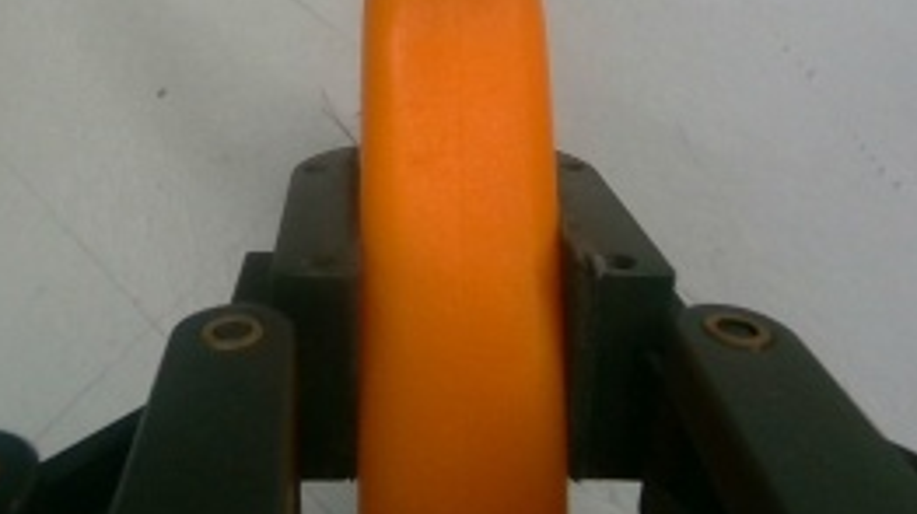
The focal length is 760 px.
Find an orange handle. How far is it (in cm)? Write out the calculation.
Pixel: (460, 316)
Opposite edges: (362, 167), (554, 167)
Size in pixels = 554 - 362 = 192 px
Actual size ~ 2.2 cm
Depth = focal length * actual size / size in pixels = 760 * 2.2 / 192 = 8.7 cm
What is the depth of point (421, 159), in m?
0.09
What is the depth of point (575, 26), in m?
0.21
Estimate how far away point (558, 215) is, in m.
0.09
